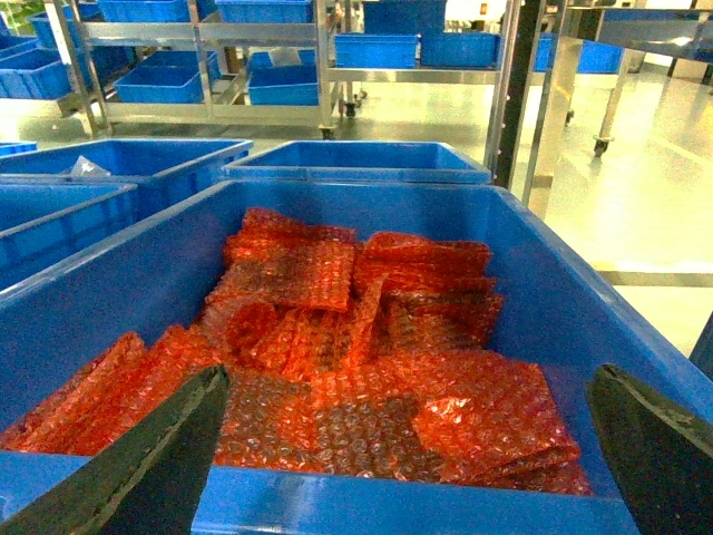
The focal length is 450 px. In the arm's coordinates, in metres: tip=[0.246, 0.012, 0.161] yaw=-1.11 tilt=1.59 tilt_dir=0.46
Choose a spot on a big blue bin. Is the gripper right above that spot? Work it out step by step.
Big blue bin: pixel (550, 292)
Going straight down, the gripper lands at: (393, 512)
Offset right in the picture: about 0.122 m
Offset up in the picture: about 0.198 m
Picture right, in the arm's axes = (cos(yaw), sin(yaw)) = (cos(-1.11), sin(-1.11)) = (0.445, -0.896)
Picture up, in the arm's axes = (-sin(yaw), cos(yaw)) = (0.896, 0.445)
Move = offset right * picture right + offset up * picture up = 0.122 * (0.445, -0.896) + 0.198 * (0.896, 0.445) = (0.232, -0.021) m
Target = tip + move = (0.246, 0.012) + (0.232, -0.021) = (0.478, -0.009) m
Distance to move = sqrt(0.232^2 + (-0.021)^2) = 0.233 m
Lined up (within 0.02 m)? 0.233 >= 0.02, so no
